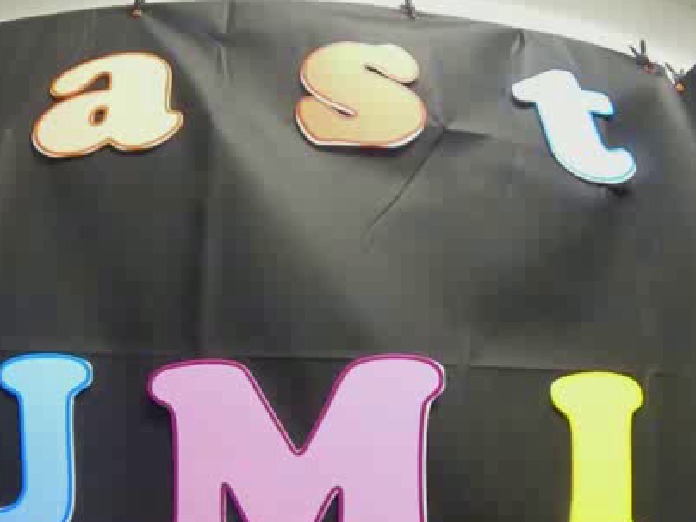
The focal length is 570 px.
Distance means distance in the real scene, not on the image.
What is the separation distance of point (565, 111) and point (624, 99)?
0.634ft

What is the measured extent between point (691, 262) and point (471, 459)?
1.880 feet

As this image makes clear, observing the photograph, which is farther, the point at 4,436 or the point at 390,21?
the point at 390,21

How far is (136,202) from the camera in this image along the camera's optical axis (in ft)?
2.470

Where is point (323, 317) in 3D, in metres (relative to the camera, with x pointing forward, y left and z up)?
(0.708, 0.032, -0.083)

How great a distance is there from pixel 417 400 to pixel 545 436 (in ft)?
0.623

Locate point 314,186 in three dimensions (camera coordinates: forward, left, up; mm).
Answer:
(795, 45, 123)

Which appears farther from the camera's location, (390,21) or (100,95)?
(390,21)

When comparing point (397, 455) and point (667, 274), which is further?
point (667, 274)

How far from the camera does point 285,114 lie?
0.857 metres

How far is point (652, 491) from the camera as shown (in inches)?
25.81

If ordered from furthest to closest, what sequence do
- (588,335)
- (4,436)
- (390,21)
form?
(390,21) > (588,335) > (4,436)

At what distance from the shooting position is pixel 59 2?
963 millimetres

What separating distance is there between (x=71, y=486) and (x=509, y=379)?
1.972 ft

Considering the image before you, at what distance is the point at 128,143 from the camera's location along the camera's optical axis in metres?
0.788

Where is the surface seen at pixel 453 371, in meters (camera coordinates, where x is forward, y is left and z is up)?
(0.698, -0.141, -0.157)

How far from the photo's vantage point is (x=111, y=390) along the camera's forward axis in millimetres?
642

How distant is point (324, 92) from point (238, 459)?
0.660m

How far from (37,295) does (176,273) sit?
0.201 m

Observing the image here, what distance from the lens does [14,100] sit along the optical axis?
2.549 feet

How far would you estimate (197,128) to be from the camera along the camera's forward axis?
81.5 cm

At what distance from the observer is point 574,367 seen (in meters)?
0.723

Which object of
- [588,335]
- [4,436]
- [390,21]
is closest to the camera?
[4,436]
